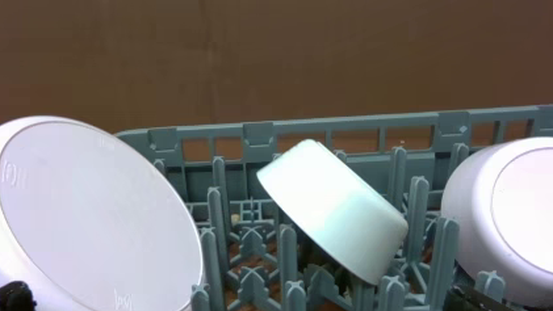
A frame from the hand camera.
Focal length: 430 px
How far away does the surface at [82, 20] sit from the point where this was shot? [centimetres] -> 57.5 cm
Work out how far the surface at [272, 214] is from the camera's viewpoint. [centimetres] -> 44.6 cm
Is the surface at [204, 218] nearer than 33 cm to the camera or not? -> No
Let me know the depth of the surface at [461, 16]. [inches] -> 21.3 in
